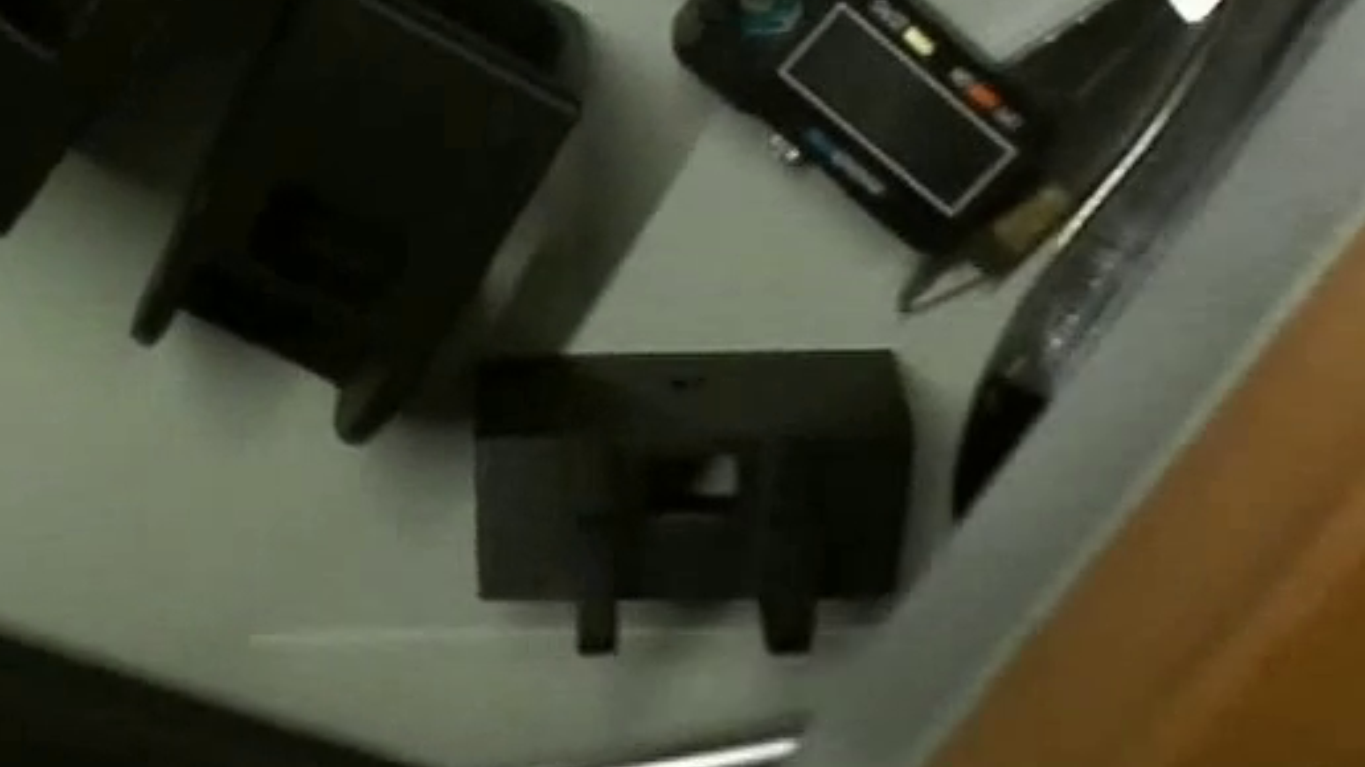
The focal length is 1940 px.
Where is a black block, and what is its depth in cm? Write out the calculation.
Position in the image: (408, 99)
Edge pixels: (234, 108), (496, 251)
Size in pixels = √((496 − 234)² + (251 − 108)²) = 298 px
Actual size ≈ 4.6 cm
Depth = focal length × actual size / size in pixels = 1940 × 4.6 / 298 = 29.9 cm
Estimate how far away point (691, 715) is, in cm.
40.8
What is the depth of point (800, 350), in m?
0.359
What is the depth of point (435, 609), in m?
0.398
